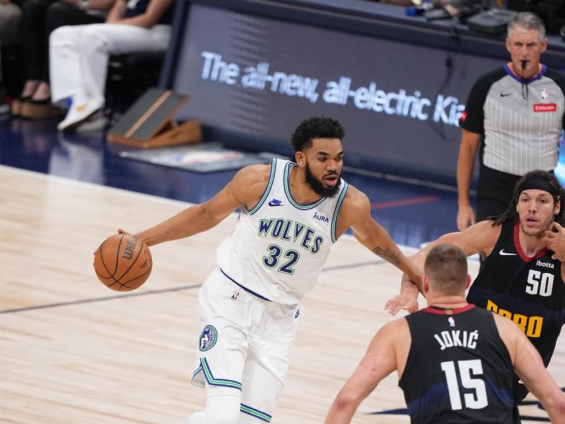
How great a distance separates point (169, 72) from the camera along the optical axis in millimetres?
27734

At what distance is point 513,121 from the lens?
14.6 metres

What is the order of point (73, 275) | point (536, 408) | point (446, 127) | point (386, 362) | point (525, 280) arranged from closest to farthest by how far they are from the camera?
point (386, 362) < point (525, 280) < point (536, 408) < point (73, 275) < point (446, 127)

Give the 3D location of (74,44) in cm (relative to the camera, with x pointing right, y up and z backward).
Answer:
(-249, 201, -2741)

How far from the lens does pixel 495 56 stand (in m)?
23.7

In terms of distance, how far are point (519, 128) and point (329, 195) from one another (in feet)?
13.0

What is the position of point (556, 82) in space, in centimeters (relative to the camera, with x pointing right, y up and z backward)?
(176, 83, -1463)

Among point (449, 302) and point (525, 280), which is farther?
point (525, 280)

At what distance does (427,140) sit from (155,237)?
43.9 feet

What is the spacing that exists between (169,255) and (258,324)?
8.18m

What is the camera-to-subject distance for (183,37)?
27.6 m

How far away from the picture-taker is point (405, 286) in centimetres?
1095

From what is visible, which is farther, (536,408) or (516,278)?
(536,408)

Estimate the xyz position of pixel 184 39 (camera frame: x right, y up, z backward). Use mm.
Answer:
(-1179, 2073, -27562)

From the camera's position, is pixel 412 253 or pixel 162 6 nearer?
pixel 412 253

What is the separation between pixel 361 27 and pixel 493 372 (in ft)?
55.1

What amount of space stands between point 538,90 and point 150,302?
3.69 meters

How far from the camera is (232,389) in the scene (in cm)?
1056

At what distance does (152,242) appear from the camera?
11609mm

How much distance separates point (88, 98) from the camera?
90.8 feet

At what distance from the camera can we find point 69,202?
71.4ft

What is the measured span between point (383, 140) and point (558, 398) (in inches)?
659

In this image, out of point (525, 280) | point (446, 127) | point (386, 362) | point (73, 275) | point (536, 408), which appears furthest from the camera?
point (446, 127)
